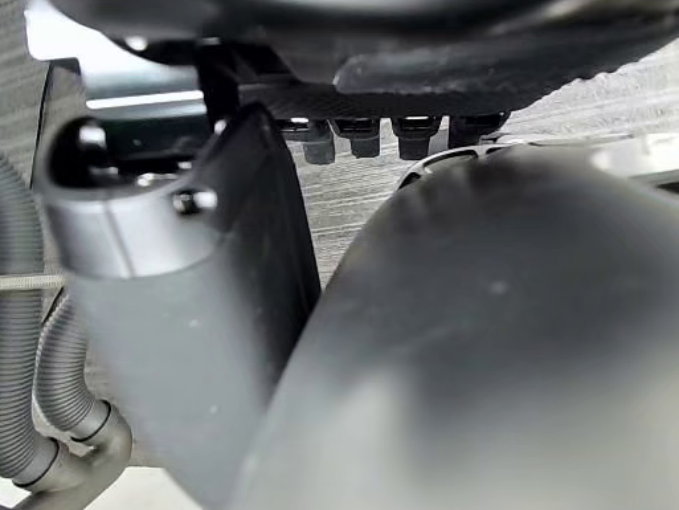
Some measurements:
For this image, determine the depth of the spot at pixel (189, 391). (in centimetres)
6.3
What's the camera's distance to the spot at pixel (144, 203)? (in centimetres)
4.9
What depth does the camera see the spot at pixel (654, 227) at? (in centimetres)
7.4
